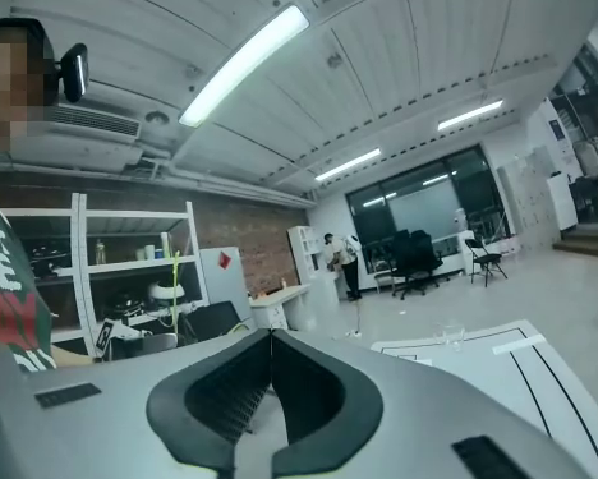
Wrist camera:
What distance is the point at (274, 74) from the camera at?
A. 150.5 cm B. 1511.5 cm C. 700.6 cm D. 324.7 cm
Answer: A
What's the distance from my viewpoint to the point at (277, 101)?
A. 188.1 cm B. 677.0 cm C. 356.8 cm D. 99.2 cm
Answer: A
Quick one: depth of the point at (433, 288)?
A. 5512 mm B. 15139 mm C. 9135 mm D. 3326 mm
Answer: D
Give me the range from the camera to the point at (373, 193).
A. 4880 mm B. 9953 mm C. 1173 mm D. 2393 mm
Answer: A
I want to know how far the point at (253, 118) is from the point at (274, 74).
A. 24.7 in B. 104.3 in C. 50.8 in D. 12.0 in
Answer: A
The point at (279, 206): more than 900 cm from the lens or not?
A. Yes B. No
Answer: B
